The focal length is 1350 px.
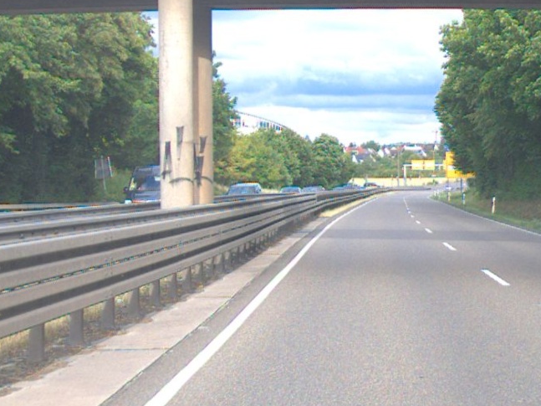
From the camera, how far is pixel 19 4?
27.3m

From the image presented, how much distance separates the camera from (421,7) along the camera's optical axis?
88.1 feet

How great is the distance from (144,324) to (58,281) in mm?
3860

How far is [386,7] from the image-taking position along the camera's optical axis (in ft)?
88.4

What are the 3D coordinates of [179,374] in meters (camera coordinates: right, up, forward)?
(-0.71, -1.30, 10.90)

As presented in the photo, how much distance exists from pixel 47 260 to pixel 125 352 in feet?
5.92

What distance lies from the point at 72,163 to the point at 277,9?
148 feet

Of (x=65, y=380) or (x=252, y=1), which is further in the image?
(x=252, y=1)

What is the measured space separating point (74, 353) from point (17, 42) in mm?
36944

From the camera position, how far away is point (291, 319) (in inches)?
603

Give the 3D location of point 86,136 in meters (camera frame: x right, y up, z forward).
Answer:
(-10.37, 3.65, 78.37)

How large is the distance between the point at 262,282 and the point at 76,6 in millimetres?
8575

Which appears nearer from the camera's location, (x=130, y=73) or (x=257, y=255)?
(x=257, y=255)

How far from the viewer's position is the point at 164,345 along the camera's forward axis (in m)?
13.0

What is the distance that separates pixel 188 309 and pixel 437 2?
1136 cm

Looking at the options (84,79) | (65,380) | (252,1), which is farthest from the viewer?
(84,79)

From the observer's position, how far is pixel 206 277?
2175cm

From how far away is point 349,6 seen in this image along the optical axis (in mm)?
26618

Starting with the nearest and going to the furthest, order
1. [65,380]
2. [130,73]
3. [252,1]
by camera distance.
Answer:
[65,380]
[252,1]
[130,73]

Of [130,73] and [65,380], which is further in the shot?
[130,73]

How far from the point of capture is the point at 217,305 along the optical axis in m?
17.3

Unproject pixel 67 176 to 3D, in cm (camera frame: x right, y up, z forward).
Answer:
(-1035, 133, 7098)

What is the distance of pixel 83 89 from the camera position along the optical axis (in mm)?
63264
